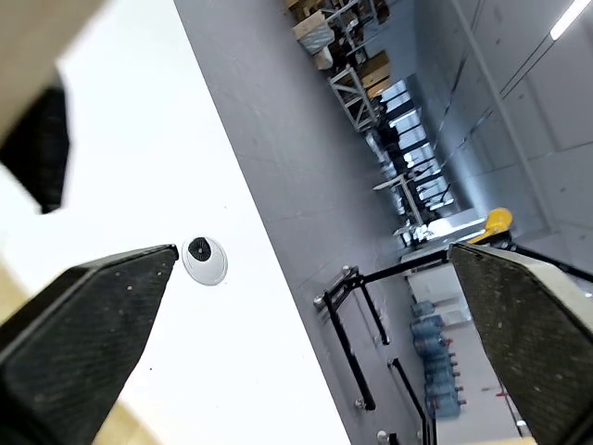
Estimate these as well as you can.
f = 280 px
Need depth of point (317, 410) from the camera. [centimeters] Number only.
36.0
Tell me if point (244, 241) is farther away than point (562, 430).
yes
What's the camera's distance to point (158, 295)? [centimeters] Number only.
8.4
